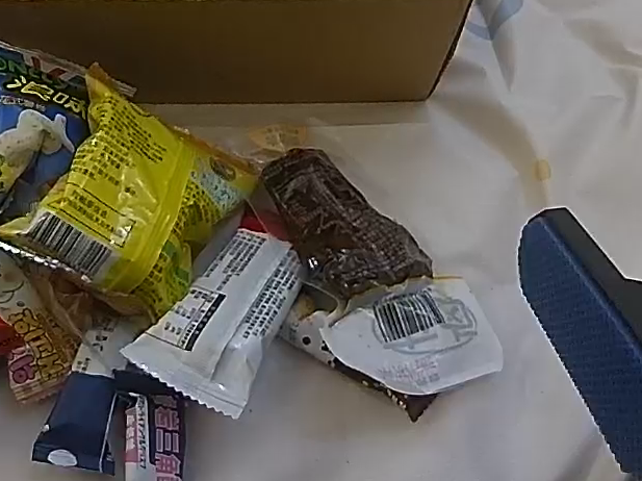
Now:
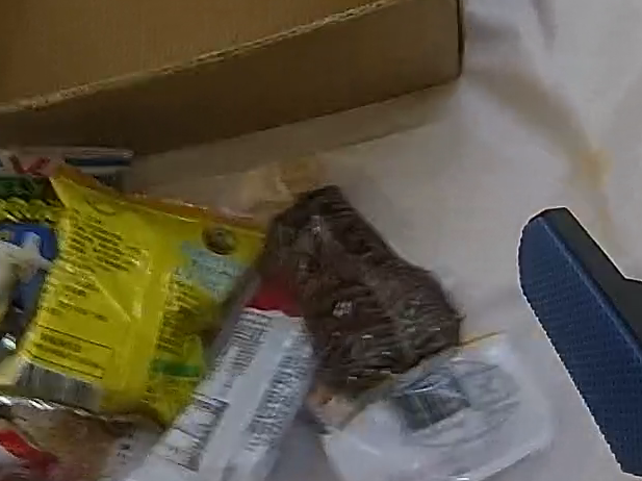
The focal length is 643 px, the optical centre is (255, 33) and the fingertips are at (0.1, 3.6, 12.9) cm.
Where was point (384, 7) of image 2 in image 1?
out of view
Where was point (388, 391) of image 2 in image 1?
[375, 300]
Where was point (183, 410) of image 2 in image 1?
[181, 298]
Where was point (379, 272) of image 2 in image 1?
[362, 215]
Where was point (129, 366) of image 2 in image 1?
[145, 241]
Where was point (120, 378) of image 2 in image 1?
[135, 249]
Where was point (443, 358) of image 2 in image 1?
[420, 284]
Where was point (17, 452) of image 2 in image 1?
out of view
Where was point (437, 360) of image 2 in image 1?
[415, 284]
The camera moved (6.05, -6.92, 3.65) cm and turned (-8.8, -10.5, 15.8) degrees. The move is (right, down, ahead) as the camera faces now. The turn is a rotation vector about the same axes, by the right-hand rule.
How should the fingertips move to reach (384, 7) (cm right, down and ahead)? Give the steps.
In image 1: out of view, so can't triangulate
Depth by eye ≈ 19.9 cm
Right of the camera = (x - centre x) * depth / focal length = (384 - 255) * 19.9 / 643 = 4.0 cm
Down from the camera = (y - centre y) * depth / focal length = (7 - 33) * 19.9 / 643 = -0.8 cm
Offset = (right, down, depth) - fingertips = (4.0, -0.8, 19.9) - (0.1, 3.6, 12.9) = (3.9, -4.4, 7.0) cm
Would the fingertips close on that exact spot? no
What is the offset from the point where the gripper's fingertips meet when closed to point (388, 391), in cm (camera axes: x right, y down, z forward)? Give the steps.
In image 1: (375, 300)
Lens distortion: too large to triangulate
Depth by eye ≈ 17.7 cm
Right of the camera ≈ 4.2 cm
Down from the camera ≈ 11.3 cm
Offset = (right, down, depth) - fingertips = (4.2, 11.3, 17.7) - (0.1, 3.6, 12.9) = (4.1, 7.7, 4.8) cm
Would the fingertips close on that exact spot? no
